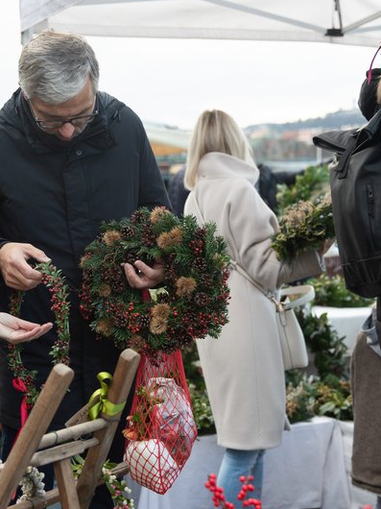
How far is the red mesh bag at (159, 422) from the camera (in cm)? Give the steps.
Edge pixels: (178, 351), (149, 489)
Physical span ≈ 35.5 cm
Span in the image = √((178 − 149)² + (489 − 351)²) = 141 px
Focal length ≈ 790 px
Depth = focal length × physical span / span in the image = 790 × 35.5 / 141 = 198.9 cm
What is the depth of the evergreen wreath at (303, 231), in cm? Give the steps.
Edge pixels: (324, 193), (324, 252)
Physical span ≈ 23.0 cm
Span in the image = 252 − 193 = 59 px
Depth = focal length × physical span / span in the image = 790 × 23.0 / 59 = 308.0 cm
